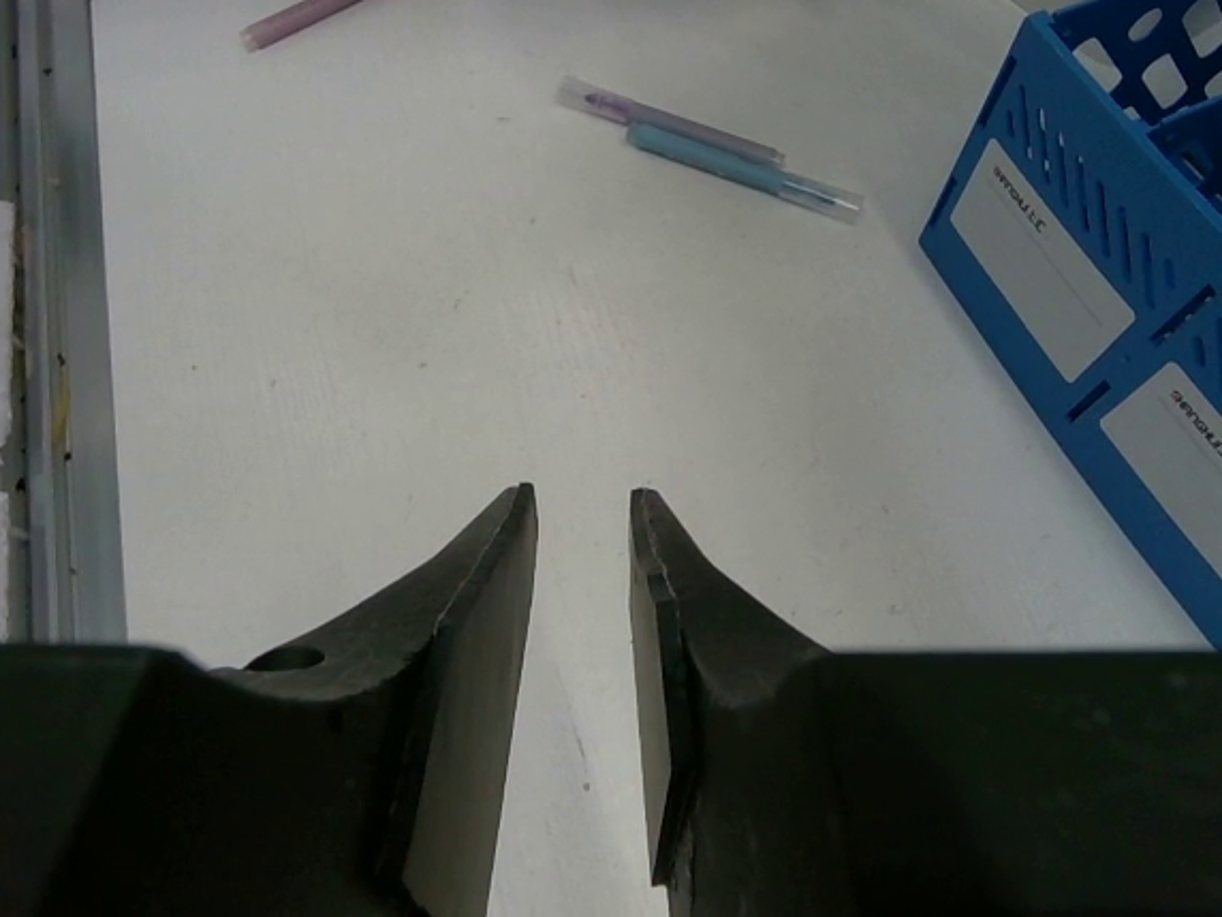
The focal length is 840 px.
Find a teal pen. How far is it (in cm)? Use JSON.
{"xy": [836, 201], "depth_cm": 39.6}
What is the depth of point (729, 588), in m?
0.098
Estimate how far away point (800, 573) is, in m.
0.325
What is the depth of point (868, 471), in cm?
34.2
